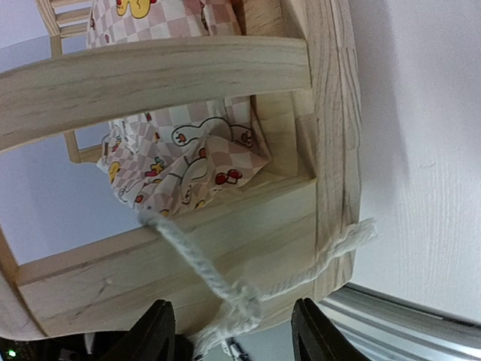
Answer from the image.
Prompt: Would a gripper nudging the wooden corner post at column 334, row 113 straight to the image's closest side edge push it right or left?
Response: right

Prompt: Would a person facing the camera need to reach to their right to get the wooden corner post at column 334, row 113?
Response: no

